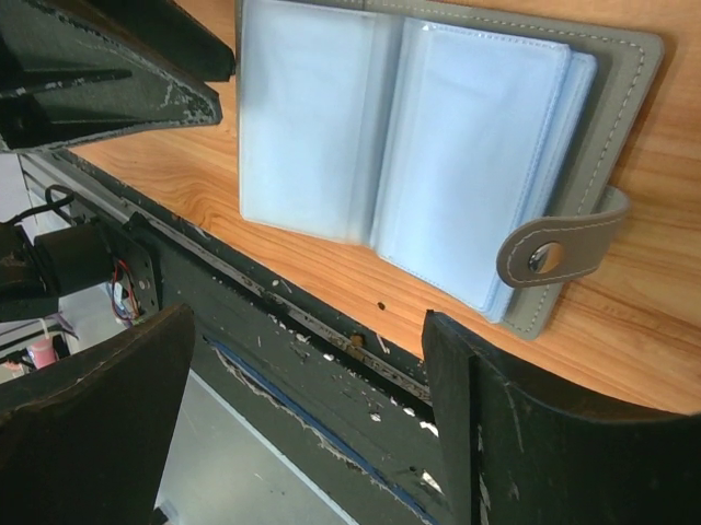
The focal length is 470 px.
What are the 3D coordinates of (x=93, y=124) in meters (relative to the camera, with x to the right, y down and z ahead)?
(-0.100, -0.054, 0.177)

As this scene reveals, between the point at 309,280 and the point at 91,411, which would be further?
the point at 309,280

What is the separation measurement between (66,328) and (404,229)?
2.441 feet

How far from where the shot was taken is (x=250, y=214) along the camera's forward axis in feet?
0.723

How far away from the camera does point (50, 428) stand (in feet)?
0.232

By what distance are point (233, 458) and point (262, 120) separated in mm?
345

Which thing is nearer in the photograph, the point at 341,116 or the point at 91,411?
the point at 91,411

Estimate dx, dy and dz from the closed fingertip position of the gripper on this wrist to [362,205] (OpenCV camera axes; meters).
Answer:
(0.019, -0.042, 0.058)

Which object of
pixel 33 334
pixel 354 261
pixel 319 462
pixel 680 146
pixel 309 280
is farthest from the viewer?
pixel 33 334

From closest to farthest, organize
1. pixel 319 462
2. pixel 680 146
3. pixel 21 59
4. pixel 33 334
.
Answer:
pixel 680 146 → pixel 21 59 → pixel 319 462 → pixel 33 334

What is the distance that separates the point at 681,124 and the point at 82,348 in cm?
82.6

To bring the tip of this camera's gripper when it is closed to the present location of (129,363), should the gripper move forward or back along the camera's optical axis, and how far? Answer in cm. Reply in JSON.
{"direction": "back", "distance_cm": 5.0}

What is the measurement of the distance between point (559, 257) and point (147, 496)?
122mm

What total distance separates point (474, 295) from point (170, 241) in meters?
0.289

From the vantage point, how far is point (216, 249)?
34.1 cm

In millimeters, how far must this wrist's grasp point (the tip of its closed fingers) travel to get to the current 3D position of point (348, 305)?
102

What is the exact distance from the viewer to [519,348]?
188 mm

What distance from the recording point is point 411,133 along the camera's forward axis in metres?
0.176

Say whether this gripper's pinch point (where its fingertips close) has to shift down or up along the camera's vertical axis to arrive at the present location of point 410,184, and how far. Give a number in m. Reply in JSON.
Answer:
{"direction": "up", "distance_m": 0.048}

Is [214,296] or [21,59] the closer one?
[21,59]

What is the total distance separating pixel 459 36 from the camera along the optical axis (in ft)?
0.497

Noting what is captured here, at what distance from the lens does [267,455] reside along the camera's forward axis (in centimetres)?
37.4

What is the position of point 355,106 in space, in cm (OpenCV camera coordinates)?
(0.2, -6.2, 18.6)

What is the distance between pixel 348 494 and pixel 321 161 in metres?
0.222

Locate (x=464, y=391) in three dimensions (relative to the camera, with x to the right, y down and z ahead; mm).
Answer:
(25, 28, 103)

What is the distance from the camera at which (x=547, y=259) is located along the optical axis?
0.130m

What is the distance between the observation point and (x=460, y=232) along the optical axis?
175 mm
